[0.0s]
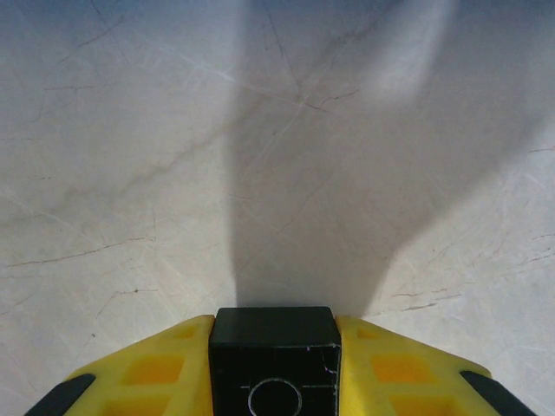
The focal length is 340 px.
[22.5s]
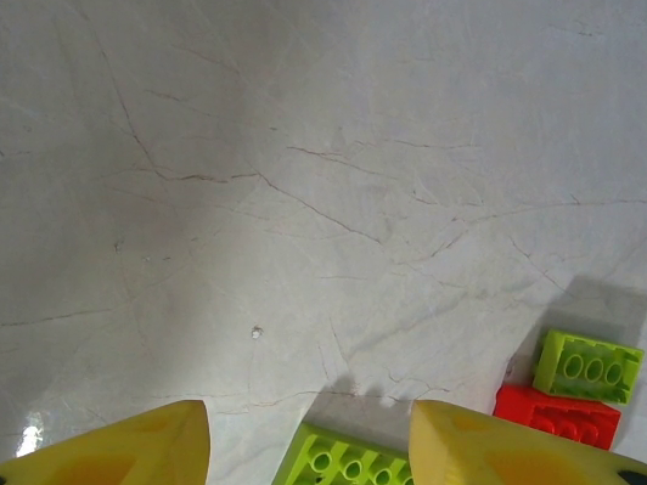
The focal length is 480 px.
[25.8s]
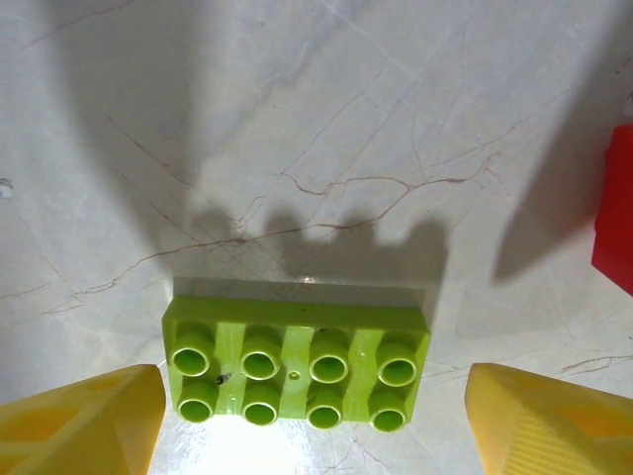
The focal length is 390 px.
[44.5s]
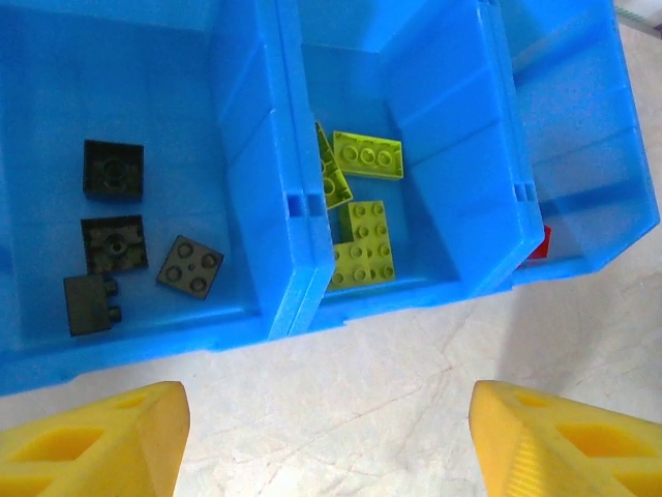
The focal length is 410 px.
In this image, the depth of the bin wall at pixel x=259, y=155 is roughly 214 mm.
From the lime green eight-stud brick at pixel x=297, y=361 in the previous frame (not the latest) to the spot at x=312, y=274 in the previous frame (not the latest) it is 22 mm.
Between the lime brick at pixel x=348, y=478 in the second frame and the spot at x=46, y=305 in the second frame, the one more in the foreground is the spot at x=46, y=305 in the second frame.
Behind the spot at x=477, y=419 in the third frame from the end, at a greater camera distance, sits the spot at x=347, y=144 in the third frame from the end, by 108 mm.
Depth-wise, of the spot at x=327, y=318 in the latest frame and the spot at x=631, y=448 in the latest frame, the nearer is the spot at x=631, y=448 in the latest frame.
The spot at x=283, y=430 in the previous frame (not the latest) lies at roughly 119 mm from the camera.
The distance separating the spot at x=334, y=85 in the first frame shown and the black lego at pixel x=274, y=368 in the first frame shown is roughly 74 mm.
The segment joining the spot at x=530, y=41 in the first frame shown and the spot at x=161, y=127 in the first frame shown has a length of 101 mm.
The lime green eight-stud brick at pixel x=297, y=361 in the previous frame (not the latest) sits 95 mm from the camera.
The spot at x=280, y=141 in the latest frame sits 193 mm from the camera.
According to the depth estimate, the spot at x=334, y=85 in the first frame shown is 91 mm from the camera.
